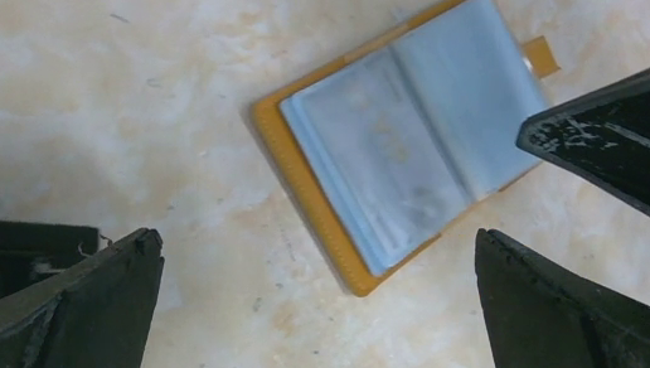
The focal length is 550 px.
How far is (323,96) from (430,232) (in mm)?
86

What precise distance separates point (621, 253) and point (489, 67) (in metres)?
0.15

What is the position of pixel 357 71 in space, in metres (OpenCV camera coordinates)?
(0.016, -0.055, 0.267)

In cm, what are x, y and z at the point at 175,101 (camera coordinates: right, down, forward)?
(-6.6, -3.7, 23.9)

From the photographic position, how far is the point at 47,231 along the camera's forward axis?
0.17 m

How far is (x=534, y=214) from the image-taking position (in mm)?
313

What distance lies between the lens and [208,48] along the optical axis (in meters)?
0.25

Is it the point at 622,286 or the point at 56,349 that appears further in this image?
the point at 622,286

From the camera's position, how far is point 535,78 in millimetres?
310

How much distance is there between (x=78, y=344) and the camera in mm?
98

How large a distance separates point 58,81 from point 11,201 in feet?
0.17

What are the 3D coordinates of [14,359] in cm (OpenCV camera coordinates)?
(-4.5, 2.5, 7.8)

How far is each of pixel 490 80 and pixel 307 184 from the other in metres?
0.11

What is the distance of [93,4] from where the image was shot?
229 mm

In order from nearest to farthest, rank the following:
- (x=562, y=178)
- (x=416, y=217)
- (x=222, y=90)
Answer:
(x=222, y=90) < (x=416, y=217) < (x=562, y=178)

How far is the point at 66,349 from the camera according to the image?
9.4 centimetres

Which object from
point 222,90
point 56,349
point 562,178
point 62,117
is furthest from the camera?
point 562,178

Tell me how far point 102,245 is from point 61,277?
0.394 feet

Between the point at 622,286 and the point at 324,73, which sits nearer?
the point at 324,73

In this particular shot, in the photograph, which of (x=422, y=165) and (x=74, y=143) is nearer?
(x=74, y=143)

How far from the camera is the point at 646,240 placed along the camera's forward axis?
347 mm

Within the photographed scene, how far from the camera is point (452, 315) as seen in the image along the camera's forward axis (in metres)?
0.28
